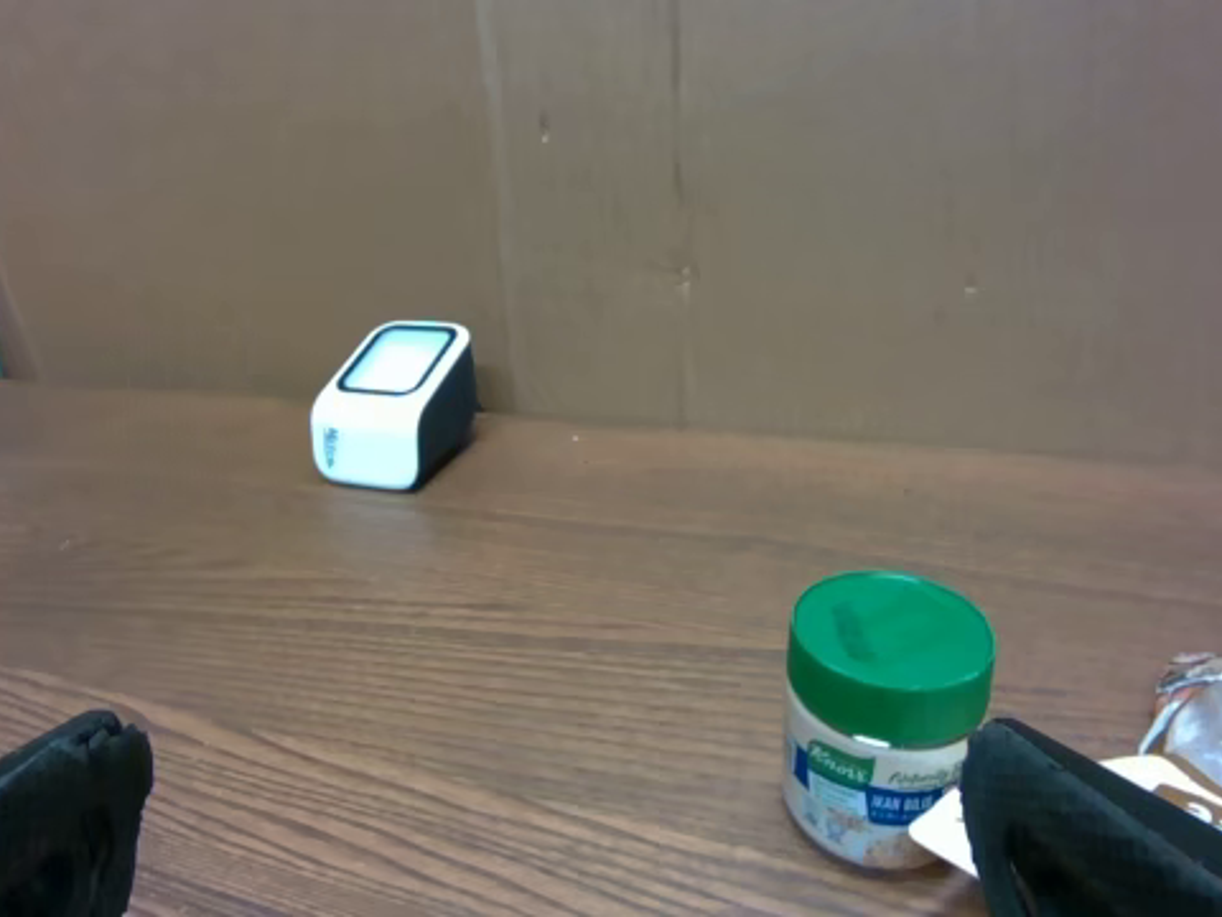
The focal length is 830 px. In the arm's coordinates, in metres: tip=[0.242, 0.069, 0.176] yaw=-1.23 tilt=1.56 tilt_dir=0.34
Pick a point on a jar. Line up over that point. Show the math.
Jar: at (892, 648)
Where the gripper would land: below the picture
Offset right in the picture ≈ 0.097 m
Offset up in the picture ≈ 0.145 m
Picture right, in the arm's axes = (cos(yaw), sin(yaw)) = (cos(-1.23), sin(-1.23)) = (0.334, -0.942)
Picture up, in the arm's axes = (-sin(yaw), cos(yaw)) = (0.942, 0.334)
Move = offset right × picture right + offset up × picture up = 0.097 × (0.334, -0.942) + 0.145 × (0.942, 0.334) = (0.169, -0.043) m
New position = tip + move = (0.242, 0.069) + (0.169, -0.043) = (0.411, 0.026) m
Length of the move = √(0.169² + (-0.043)²) = 0.174 m
Already lined up (within 0.02 m)? 0.174 ≥ 0.02, so no
